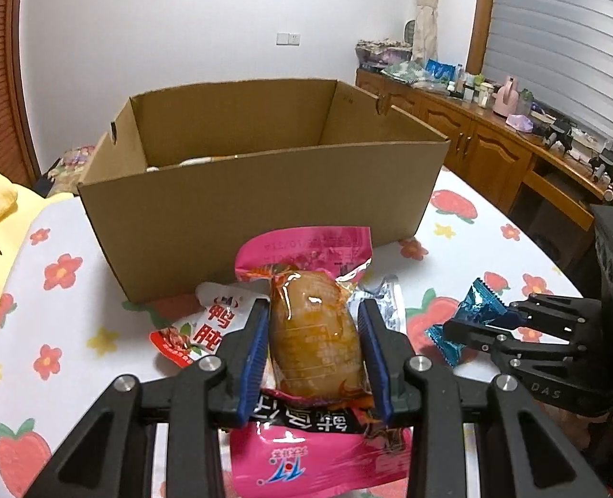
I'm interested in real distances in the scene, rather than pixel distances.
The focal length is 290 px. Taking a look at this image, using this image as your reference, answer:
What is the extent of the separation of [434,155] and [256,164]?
0.16 m

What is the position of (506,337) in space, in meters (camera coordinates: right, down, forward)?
(0.131, 0.061, 0.156)

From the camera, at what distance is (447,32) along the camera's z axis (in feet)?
4.82

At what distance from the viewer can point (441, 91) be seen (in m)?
1.45

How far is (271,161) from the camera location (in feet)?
0.60

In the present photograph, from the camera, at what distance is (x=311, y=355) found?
0.328ft

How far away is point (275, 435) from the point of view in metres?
0.09

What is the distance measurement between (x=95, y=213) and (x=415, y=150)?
9.75 inches

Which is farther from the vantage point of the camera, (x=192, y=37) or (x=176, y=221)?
(x=192, y=37)

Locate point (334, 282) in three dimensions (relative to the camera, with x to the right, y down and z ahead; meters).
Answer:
(0.011, 0.014, 0.119)

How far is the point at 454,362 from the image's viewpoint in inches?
7.71

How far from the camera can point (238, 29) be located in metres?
1.50

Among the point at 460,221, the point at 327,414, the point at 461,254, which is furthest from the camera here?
the point at 460,221

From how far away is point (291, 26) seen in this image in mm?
1598

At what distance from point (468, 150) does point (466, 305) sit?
1.39 m

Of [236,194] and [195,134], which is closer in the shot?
[236,194]

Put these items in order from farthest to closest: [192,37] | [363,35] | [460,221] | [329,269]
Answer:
[363,35]
[192,37]
[460,221]
[329,269]

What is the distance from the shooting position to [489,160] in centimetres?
117.5

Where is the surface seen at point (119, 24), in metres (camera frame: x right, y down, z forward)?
(-1.199, -1.366, 1.141)

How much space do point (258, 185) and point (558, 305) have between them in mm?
253

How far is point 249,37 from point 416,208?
6.337ft

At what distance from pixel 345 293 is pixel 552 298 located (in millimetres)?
205
